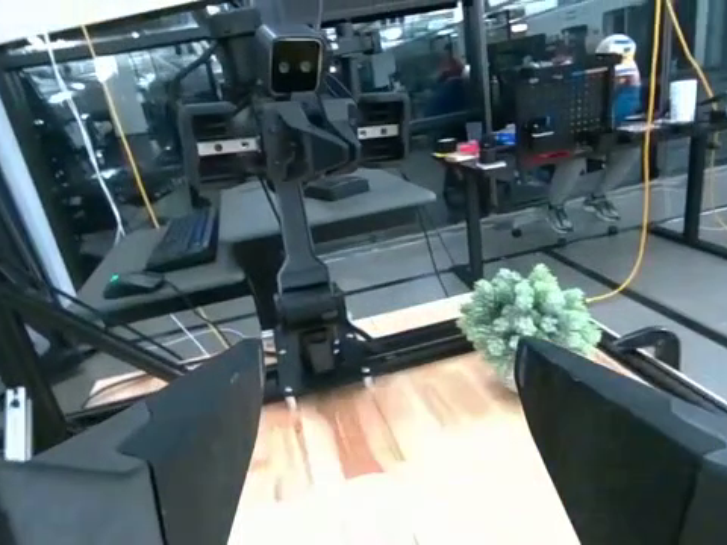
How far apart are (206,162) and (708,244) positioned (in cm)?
323.6

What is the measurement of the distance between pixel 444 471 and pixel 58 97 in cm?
362.0

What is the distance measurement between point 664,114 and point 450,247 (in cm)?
148.6

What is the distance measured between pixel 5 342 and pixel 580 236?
11.020 ft

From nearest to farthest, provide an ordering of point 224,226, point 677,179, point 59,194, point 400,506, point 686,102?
1. point 400,506
2. point 224,226
3. point 686,102
4. point 59,194
5. point 677,179

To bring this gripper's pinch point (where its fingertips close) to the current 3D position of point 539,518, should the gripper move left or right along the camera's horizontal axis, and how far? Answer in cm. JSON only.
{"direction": "right", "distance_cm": 14.8}

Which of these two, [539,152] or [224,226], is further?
[539,152]

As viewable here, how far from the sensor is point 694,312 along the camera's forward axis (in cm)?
225.4

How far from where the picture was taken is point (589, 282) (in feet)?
8.822

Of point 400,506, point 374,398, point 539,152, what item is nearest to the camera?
point 400,506

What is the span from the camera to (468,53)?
3.533m

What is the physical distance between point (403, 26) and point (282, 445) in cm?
347.4

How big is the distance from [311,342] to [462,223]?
10.896 feet

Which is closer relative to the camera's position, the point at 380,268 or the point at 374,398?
the point at 374,398

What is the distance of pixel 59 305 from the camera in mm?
565

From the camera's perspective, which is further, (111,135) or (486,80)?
(486,80)

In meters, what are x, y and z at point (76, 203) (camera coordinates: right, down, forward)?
(-2.000, -0.481, 3.340)

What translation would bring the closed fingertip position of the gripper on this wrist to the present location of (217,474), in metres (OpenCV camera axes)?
(-0.031, 0.014, -0.031)

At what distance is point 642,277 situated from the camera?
8.710 feet

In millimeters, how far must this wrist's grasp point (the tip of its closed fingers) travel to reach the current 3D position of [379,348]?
612

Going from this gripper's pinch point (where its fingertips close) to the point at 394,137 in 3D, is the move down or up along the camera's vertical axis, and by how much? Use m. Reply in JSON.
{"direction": "up", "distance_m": 0.134}

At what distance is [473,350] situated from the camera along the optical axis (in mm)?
702

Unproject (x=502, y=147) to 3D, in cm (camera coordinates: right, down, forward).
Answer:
(68.4, -61.9, 244.4)

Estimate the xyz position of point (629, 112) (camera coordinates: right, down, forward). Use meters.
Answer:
(1.291, -0.778, 2.406)

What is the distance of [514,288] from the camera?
56.4 cm

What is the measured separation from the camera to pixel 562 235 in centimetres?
338.8

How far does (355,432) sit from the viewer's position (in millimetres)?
576
